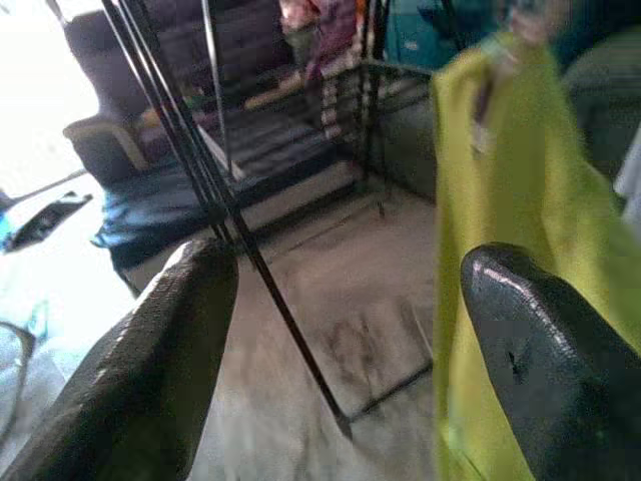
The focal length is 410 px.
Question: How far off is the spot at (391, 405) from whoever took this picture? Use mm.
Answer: Close to 835 mm.

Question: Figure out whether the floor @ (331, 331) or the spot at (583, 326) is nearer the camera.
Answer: The spot at (583, 326) is in front.

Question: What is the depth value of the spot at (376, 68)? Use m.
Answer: The camera is 1.009 m from the spot at (376, 68).

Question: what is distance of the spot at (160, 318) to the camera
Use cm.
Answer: I'd say 6.4 cm.

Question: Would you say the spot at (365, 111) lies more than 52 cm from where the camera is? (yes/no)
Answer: Yes.

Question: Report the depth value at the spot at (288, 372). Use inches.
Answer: It's about 37.5 in away.

